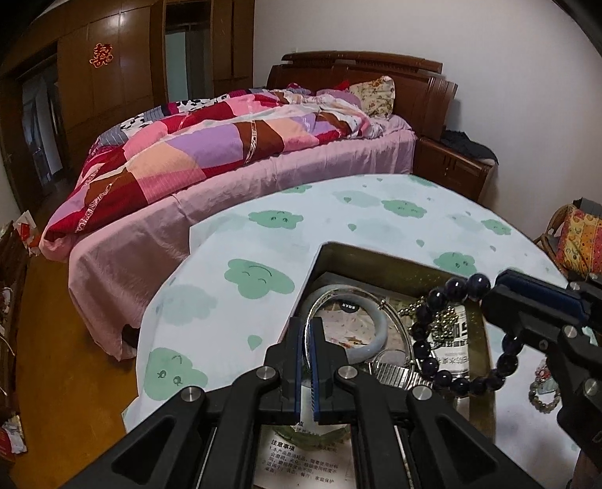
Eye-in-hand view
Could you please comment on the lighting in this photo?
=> The room is rather dimly lit, with darker areas toward the corners.
Of the two, the open gold-walled metal tin at (379, 252) and pixel (385, 154), which is closest to the camera?
=> the open gold-walled metal tin at (379, 252)
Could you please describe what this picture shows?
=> A black gripper reaches over a round table with a green-and-white patterned cover, where an open metal tin holds bracelets and other items, while a bed with a colorful patchwork quilt stands in the background.
Depth reading at pixel (286, 145)?
=> 35.7 inches
Pixel (100, 236) closer than 9.8 inches to the lens?
=> no
Is pixel (361, 149) out past 20 inches from the camera?
=> yes
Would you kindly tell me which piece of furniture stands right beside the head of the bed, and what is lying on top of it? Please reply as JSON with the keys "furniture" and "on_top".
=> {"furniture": "brown wooden nightstand", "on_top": "dark cloth"}
